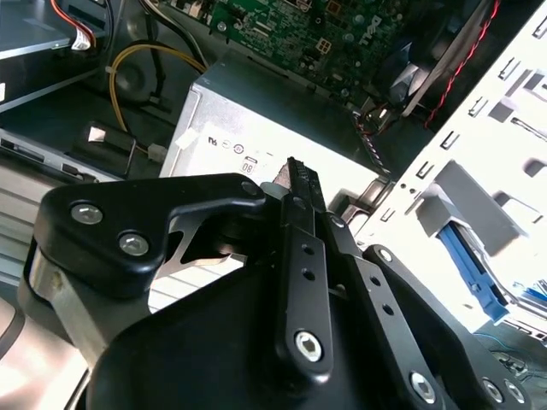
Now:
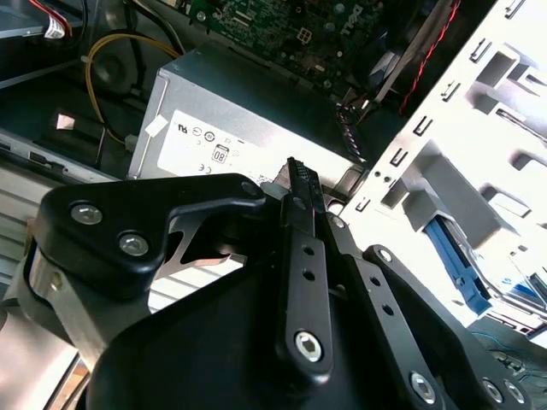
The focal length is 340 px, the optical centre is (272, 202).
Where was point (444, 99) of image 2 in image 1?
[472, 115]
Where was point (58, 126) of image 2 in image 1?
[90, 139]
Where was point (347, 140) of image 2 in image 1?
[369, 151]
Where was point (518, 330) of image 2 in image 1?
[533, 335]
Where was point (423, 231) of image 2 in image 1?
[437, 236]
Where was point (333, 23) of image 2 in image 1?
[352, 34]
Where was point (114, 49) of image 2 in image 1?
[135, 58]
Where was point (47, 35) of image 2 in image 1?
[74, 47]
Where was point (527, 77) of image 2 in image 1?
[542, 86]
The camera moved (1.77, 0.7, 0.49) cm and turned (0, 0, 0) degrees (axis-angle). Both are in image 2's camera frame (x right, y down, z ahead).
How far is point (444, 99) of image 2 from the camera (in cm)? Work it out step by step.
In image 1: (472, 115)
Lens distortion: small
Without the rotation = (472, 115) rotated by (0, 0, 0) degrees = (472, 115)
Shift in x = 472 - 444 = 28 px
Pixels from centre = 472 - 272 = 200 px
Depth = (focal length * move right - pixels from centre * move ahead) / shift = (340 * 1.77 - 200 * 0.49) / 28 = (601.8 - 98) / 28 = 503.8 / 28 = 18.0 cm
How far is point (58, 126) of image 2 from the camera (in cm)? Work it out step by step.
In image 1: (90, 139)
Lens distortion: small
Without the rotation = (90, 139) rotated by (0, 0, 0) degrees = (90, 139)
Shift in x = 90 - 58 = 32 px
Pixels from centre = 90 - 272 = -182 px
Depth = (focal length * move right - pixels from centre * move ahead) / shift = (340 * 1.77 - (-182) * 0.49) / 32 = (601.8 - (-89.18)) / 32 = 690.98 / 32 = 21.6 cm
